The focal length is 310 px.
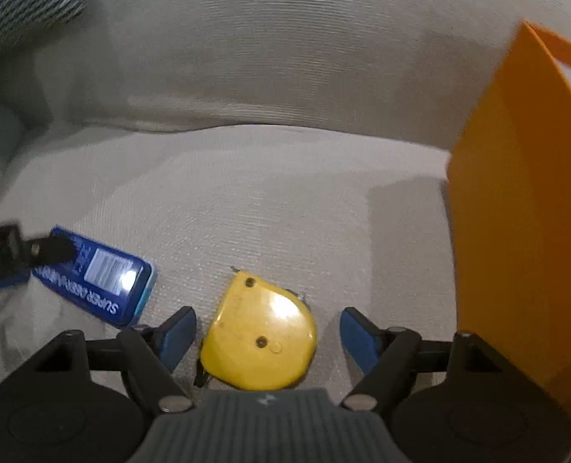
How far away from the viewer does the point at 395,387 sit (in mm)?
62

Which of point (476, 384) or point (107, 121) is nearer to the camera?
point (476, 384)

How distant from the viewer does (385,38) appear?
16.7 cm

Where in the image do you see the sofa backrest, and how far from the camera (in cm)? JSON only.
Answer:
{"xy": [274, 50], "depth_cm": 18.9}

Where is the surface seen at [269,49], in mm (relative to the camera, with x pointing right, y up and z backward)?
(-10, 125, -189)

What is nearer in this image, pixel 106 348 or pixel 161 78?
pixel 106 348

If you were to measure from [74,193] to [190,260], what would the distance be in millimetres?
139

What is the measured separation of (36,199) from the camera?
0.230 m

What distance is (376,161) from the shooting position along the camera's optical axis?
218 millimetres

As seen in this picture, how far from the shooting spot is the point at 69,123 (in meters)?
0.270

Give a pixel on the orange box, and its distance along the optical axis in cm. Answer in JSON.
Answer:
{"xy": [526, 215], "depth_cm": 9.4}

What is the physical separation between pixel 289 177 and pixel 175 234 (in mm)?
87

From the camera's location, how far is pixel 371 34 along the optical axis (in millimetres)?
168

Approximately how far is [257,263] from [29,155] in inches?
12.18

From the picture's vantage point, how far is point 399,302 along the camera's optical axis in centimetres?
17.0

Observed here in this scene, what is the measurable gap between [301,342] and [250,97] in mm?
176

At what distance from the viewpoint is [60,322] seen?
17.5 centimetres

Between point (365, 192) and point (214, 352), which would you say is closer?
point (214, 352)

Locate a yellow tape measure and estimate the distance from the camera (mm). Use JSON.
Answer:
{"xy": [258, 340], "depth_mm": 147}

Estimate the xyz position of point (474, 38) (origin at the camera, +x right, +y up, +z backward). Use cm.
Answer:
(12.5, 12.7, -14.8)
